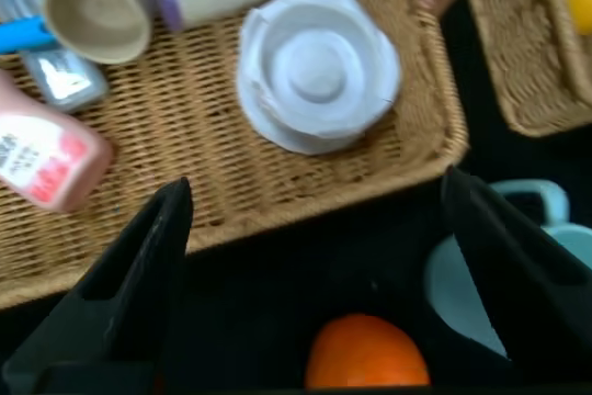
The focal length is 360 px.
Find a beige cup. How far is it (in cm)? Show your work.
Location: (101, 27)
Endpoints: (50, 31), (151, 31)
Size in the image = 151 - 50 = 101 px
Actual size ≈ 5.4 cm
Distance from the camera = focal length * actual size / size in the image = 360 * 5.4 / 101 = 19.2 cm
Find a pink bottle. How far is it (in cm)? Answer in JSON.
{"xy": [40, 149], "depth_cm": 19.2}
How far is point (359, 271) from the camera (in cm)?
25.4
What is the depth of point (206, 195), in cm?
24.0
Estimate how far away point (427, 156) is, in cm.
21.5
